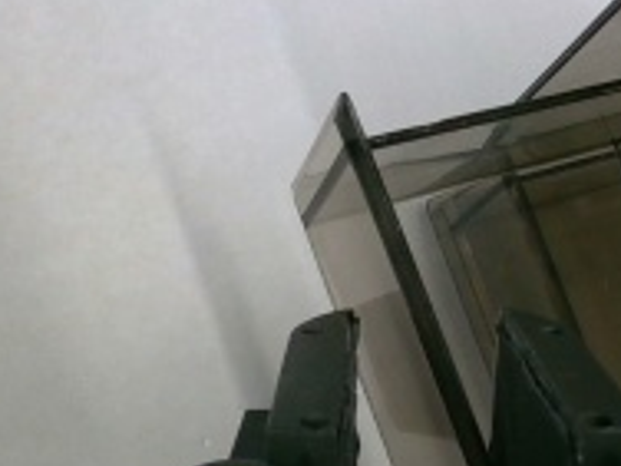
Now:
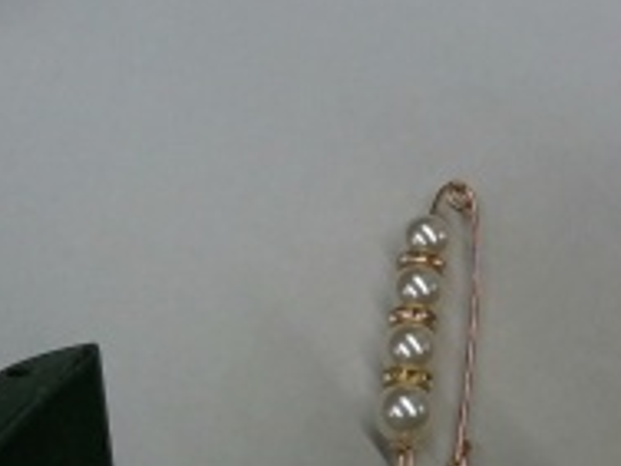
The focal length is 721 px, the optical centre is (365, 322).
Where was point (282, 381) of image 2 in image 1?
out of view
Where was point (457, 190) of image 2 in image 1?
out of view
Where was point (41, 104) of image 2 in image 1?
out of view
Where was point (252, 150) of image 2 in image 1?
out of view
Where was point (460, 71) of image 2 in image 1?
out of view
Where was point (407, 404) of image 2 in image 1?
out of view
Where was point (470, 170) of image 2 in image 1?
out of view
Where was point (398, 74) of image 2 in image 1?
out of view
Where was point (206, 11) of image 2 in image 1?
out of view
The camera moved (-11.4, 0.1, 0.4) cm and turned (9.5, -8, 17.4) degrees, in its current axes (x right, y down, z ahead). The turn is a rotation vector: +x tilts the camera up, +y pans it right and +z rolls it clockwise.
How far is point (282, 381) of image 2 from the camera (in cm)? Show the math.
In image 1: out of view, so can't triangulate
Depth ≈ 14.4 cm
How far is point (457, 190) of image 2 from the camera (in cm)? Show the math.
In image 1: out of view, so can't triangulate
Depth ≈ 16.3 cm
